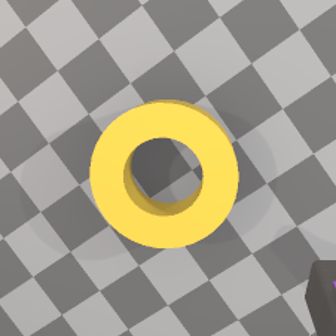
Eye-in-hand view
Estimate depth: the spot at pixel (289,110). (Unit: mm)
195 millimetres.
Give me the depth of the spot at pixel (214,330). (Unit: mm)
220 millimetres.
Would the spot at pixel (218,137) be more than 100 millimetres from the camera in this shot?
Yes.
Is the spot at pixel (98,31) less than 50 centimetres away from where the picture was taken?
Yes.
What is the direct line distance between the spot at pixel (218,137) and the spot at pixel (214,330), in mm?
94 millimetres.
